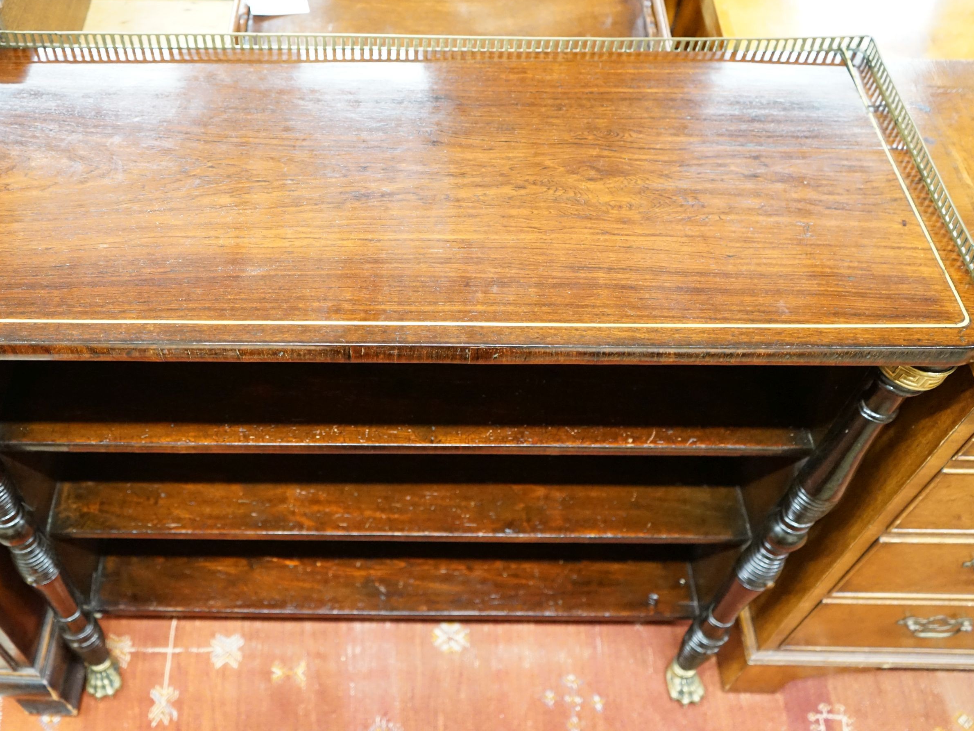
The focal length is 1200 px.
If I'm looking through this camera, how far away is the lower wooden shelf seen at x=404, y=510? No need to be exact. 5 ft.
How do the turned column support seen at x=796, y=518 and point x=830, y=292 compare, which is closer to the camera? Point x=830, y=292.
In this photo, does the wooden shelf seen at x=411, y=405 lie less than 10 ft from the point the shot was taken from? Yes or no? Yes.
